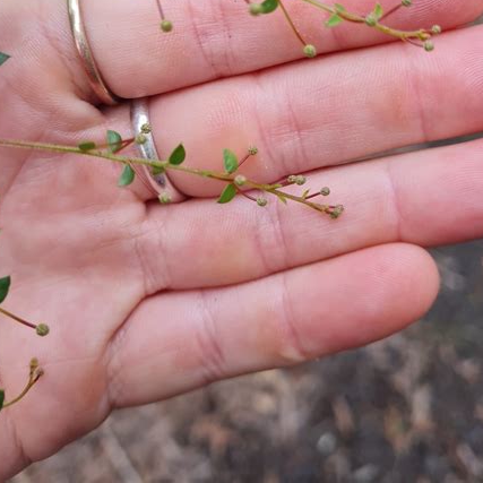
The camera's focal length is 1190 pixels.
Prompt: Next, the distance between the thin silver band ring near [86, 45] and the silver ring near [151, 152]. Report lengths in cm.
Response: About 2.1 centimetres apart.

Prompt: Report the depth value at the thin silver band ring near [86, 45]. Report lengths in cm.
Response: That's 19.2 centimetres.

